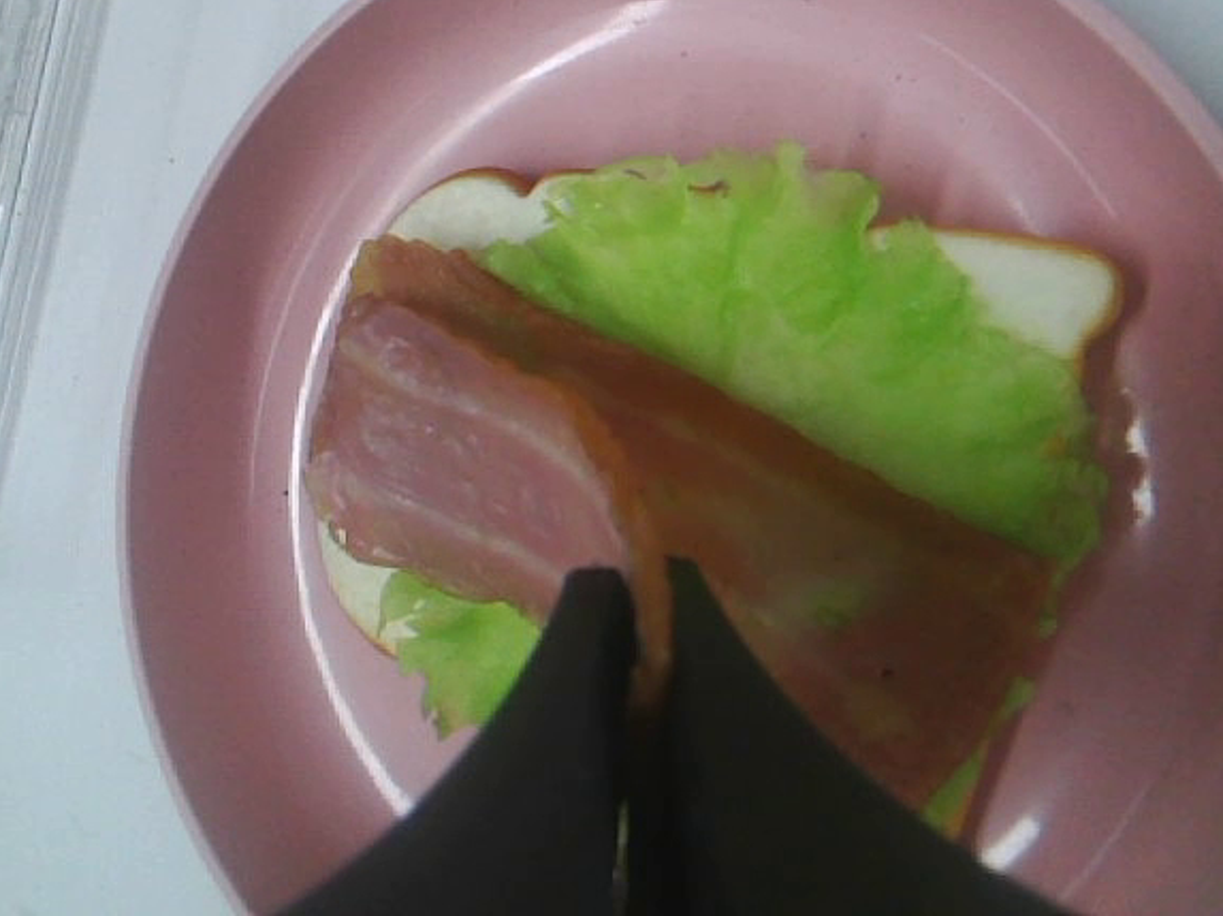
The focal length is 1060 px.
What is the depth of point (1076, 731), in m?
0.166
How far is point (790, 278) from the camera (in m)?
0.166
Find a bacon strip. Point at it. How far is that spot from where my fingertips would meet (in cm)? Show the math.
Where the fingertips would meet: at (613, 641), depth ≈ 12.0 cm
Bacon strip: at (891, 616), depth ≈ 15.3 cm
Ahead = object depth − fingertip depth = 15.3 − 12.0 = 3.3 cm
Right of the fingertips ≈ 4.0 cm
Down from the fingertips ≈ 0.5 cm
Straight-line distance = √(ahead² + right² + down²) = √(3.3² + 4.0² + 0.5²) = 5.2 cm
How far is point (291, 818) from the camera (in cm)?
20.6
